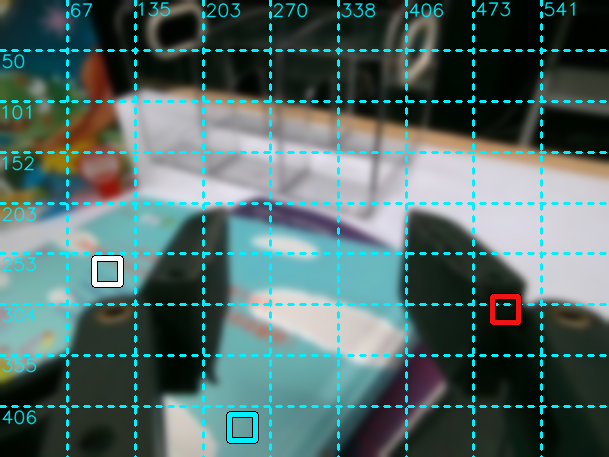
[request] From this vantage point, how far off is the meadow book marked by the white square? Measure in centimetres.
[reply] Around 23.1 centimeters.
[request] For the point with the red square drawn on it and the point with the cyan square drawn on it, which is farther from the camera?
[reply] Looks like the point with the cyan square drawn on it.
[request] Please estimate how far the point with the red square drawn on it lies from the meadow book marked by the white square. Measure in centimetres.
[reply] Best guess: 21.6 centimeters.
